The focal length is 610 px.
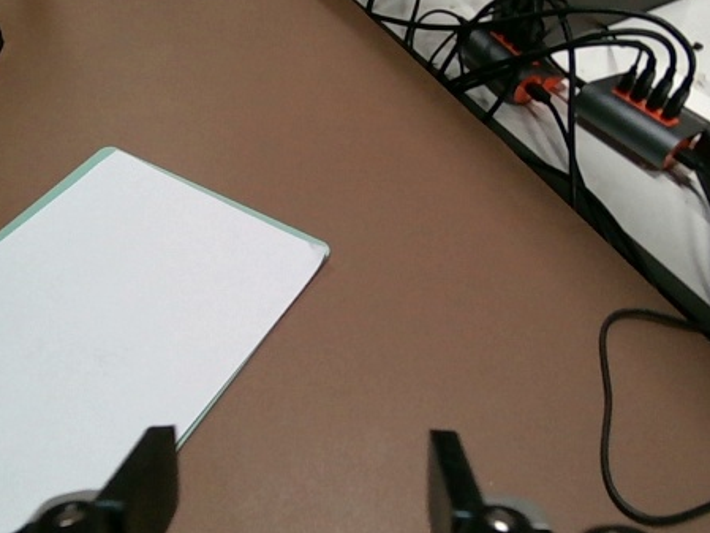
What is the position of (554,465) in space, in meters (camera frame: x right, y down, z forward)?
(0.107, 0.107, 0.336)

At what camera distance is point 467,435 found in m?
0.347

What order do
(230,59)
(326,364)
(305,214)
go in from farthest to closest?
(230,59), (305,214), (326,364)

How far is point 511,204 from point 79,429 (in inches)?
12.72

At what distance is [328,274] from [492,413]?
139 millimetres

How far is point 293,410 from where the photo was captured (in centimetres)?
35.8

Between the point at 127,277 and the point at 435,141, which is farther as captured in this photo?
the point at 435,141

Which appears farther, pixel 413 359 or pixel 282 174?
pixel 282 174

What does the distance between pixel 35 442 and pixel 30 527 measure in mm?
265

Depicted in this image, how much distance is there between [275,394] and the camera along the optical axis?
36.4 centimetres

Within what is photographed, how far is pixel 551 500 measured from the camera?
325 millimetres

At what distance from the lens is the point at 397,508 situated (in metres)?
0.324

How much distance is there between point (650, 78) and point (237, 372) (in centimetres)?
38.6

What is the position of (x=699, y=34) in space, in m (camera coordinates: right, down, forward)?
(0.346, -0.234, 0.603)

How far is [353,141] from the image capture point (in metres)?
0.500

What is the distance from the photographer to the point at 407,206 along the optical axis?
455 mm

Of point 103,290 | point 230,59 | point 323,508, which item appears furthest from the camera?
point 230,59

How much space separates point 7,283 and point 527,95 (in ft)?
1.435

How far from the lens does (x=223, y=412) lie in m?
0.358

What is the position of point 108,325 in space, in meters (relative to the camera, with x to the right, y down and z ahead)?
(-0.158, 0.037, 0.392)

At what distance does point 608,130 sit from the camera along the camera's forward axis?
497mm

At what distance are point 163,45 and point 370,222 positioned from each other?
1.016 ft

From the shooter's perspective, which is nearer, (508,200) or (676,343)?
(676,343)
